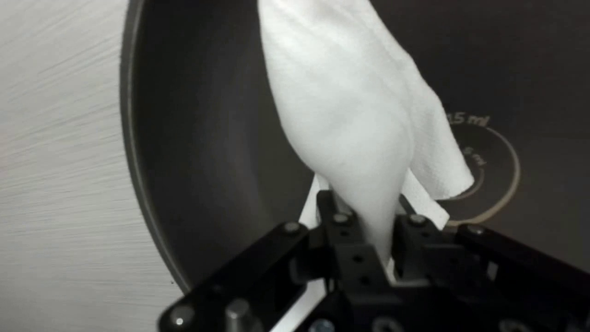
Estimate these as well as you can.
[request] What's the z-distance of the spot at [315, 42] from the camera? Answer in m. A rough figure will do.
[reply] Approximately 0.12m.
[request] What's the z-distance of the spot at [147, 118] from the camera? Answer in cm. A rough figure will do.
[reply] Approximately 18cm.
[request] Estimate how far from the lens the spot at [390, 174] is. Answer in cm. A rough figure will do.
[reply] Approximately 13cm.
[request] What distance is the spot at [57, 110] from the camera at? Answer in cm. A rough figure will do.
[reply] Approximately 28cm.
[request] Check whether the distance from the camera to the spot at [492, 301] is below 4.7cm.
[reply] Nope.
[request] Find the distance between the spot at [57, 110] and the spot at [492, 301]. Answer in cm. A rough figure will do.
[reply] Approximately 33cm.
